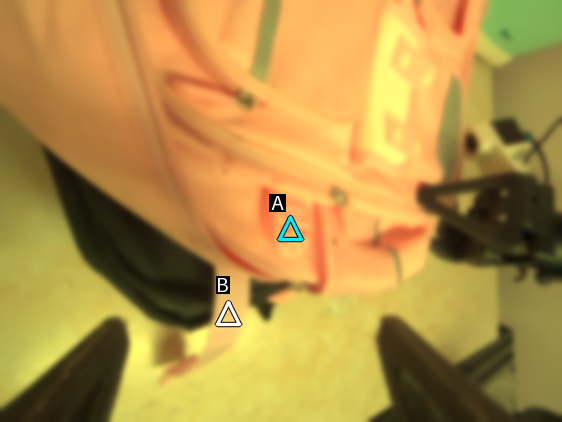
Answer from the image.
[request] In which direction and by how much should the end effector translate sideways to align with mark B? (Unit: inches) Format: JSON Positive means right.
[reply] {"right_in": -0.5}
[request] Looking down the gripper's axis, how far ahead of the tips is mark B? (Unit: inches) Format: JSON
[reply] {"answer_in": 1.8}
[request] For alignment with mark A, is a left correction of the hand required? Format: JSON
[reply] {"answer": false}
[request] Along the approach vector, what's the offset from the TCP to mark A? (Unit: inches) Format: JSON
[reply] {"answer_in": 2.6}
